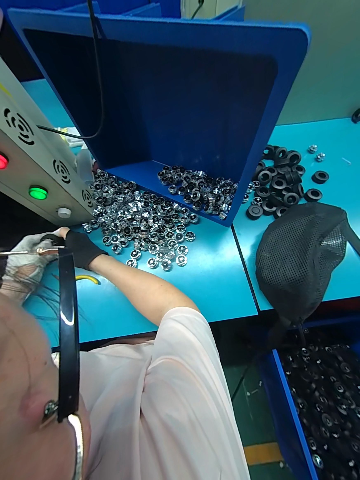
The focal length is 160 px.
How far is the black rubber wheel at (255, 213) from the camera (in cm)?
41.1
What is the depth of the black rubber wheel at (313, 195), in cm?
41.6
